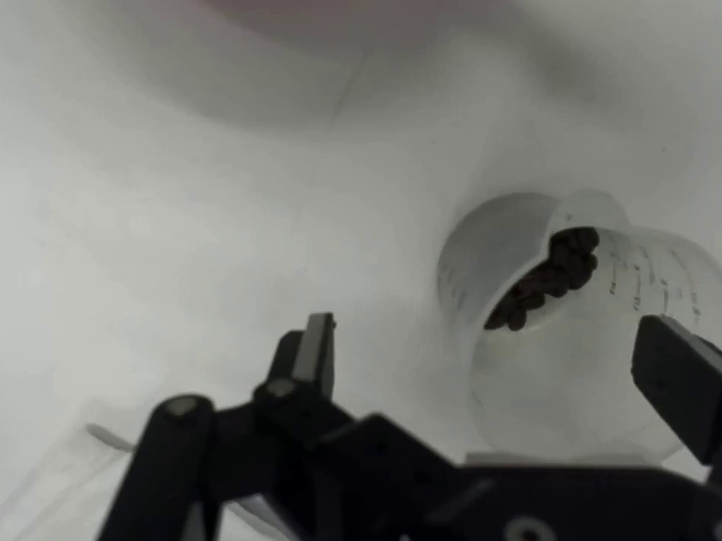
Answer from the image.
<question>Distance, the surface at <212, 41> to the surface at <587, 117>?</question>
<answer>5.8 inches</answer>
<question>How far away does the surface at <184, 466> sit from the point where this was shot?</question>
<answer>3.6 inches</answer>
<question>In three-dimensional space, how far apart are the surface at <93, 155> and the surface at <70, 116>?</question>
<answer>0.6 inches</answer>
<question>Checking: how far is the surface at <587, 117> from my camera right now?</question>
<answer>8.6 inches</answer>
